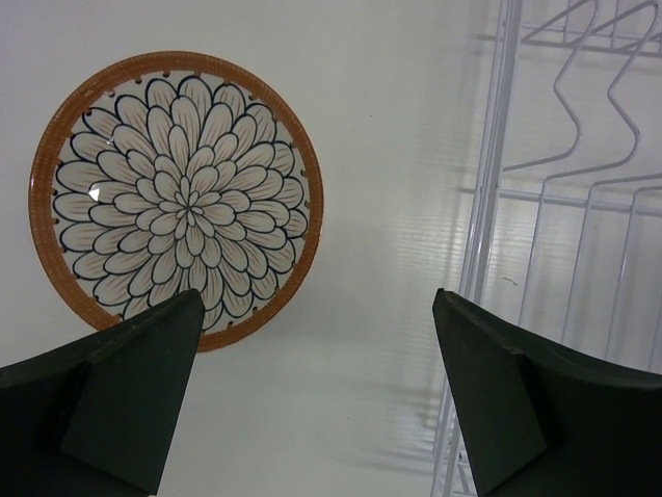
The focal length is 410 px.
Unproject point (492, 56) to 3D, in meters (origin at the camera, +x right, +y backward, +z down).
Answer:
(0.116, -0.290, -0.138)

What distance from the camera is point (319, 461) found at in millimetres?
313

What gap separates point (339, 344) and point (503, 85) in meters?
0.22

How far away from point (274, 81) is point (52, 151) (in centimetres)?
16.3

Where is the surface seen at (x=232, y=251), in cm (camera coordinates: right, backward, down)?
(-7.2, -29.8, 0.2)

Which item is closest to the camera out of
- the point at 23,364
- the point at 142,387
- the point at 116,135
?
the point at 23,364

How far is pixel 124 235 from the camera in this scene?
0.988 feet

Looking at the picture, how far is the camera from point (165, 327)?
11.6cm

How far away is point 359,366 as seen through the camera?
30.7 centimetres

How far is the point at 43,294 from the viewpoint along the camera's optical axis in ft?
1.05

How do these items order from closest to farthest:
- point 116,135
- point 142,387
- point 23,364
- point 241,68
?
1. point 23,364
2. point 142,387
3. point 241,68
4. point 116,135

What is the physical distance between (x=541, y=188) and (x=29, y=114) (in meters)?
0.39

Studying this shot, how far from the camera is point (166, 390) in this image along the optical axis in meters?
0.12

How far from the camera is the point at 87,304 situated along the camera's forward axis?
28.3 centimetres

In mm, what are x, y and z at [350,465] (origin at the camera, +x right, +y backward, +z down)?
(15, -312, 167)

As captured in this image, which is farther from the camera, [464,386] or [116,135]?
[116,135]

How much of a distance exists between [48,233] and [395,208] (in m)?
0.25

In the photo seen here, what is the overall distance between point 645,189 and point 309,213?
0.24 metres

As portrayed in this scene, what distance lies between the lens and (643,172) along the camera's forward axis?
0.29 metres

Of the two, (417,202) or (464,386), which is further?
(417,202)

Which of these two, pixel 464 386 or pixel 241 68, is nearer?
pixel 464 386

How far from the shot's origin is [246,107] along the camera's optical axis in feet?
0.92

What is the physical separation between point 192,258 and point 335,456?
0.19m
